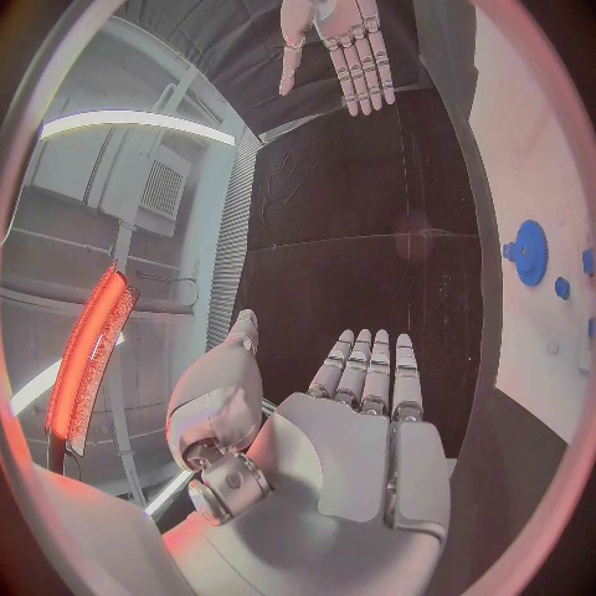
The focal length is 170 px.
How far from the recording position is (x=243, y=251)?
3.846ft

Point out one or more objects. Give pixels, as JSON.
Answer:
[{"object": "gear", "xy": [530, 252]}]

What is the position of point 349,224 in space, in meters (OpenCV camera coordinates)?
(0.244, -0.303, 0.793)

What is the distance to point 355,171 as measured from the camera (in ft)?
2.602

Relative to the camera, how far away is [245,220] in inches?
47.98

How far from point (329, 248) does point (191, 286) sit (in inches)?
55.93

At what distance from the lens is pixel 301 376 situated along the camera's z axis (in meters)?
0.834

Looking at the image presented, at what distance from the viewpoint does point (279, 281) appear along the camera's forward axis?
3.174 ft

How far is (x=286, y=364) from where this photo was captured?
0.886 meters

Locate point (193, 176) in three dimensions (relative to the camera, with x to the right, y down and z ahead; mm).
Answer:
(-1434, -1315, 1767)

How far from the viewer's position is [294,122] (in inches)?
42.51

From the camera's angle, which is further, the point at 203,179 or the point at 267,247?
the point at 203,179

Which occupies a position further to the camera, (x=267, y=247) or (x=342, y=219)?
(x=267, y=247)

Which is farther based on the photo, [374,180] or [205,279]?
[205,279]

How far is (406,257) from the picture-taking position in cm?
65.0

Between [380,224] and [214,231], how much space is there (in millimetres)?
1414

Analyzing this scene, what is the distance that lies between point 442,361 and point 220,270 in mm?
1515

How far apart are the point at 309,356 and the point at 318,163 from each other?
914mm
